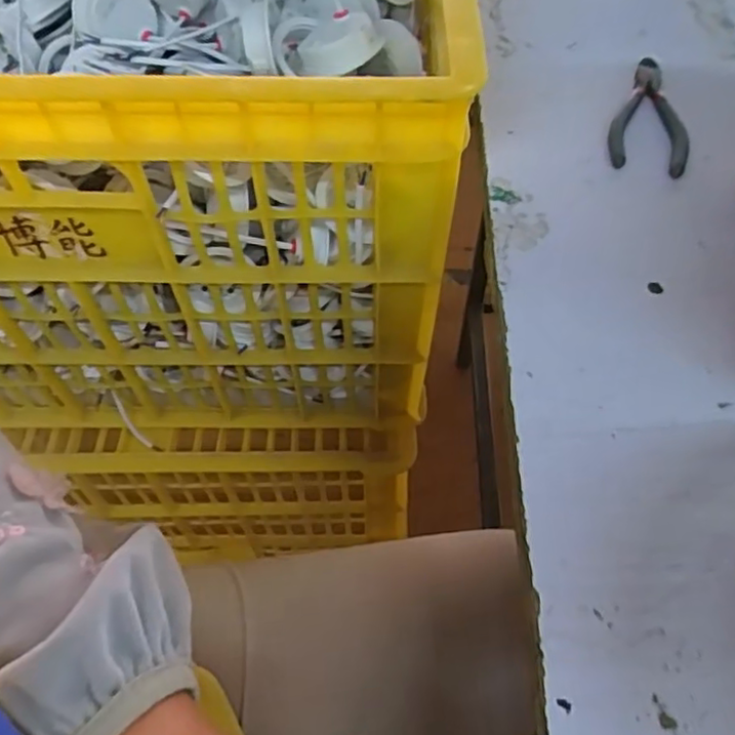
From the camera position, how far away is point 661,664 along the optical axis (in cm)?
26.5

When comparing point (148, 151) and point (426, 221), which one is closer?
point (148, 151)

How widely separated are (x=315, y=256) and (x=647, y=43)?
1.068ft

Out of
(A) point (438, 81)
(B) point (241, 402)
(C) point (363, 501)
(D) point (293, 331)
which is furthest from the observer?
(C) point (363, 501)

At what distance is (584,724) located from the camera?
0.254 metres

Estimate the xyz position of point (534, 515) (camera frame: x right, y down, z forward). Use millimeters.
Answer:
(78, 69, 301)

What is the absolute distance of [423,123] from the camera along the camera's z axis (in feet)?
1.326

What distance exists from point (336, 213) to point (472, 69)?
0.467 ft

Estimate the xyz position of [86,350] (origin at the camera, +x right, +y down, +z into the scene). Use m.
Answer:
(-0.273, -0.017, 0.636)

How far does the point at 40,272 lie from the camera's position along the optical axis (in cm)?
52.9

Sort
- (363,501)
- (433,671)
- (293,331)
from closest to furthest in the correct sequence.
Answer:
(433,671) → (293,331) → (363,501)

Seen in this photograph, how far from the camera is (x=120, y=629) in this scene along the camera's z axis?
220mm

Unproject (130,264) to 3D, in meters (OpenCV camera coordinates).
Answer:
(-0.188, -0.082, 0.519)

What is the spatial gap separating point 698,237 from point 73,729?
1.318 feet

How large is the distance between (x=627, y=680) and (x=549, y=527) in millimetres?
67

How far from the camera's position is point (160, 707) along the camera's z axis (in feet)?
0.726

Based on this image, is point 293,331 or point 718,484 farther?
point 293,331

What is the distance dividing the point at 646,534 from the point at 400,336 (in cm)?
33.6

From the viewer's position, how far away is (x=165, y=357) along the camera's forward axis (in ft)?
2.076

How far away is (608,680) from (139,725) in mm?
179

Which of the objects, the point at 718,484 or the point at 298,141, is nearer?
the point at 718,484

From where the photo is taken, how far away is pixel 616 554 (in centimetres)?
29.1

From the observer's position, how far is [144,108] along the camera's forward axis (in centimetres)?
40.1
